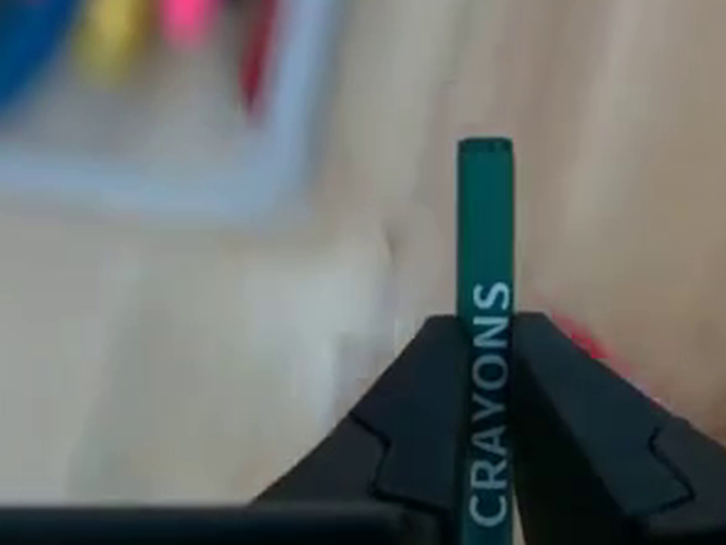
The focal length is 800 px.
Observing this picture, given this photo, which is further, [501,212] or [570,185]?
[570,185]

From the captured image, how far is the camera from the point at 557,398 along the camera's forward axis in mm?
79

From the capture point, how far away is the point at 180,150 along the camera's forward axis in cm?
17.2

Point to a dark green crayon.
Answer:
(484,371)

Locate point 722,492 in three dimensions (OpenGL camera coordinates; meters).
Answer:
(0.028, -0.017, -0.060)

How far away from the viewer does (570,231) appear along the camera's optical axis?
0.158 meters

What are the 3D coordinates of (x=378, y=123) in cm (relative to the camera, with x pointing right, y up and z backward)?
(0.4, 3.2, -17.0)

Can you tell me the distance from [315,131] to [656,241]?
0.075 meters

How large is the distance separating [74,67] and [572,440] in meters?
0.143

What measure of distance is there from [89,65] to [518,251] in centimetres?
9.8

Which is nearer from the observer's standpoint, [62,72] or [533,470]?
[533,470]

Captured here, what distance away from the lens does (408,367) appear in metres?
0.088

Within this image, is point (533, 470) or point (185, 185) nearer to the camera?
point (533, 470)

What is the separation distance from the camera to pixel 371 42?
0.173 meters

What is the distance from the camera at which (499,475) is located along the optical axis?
0.095 m

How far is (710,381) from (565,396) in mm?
84

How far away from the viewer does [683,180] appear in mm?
155

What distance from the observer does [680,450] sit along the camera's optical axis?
0.067m
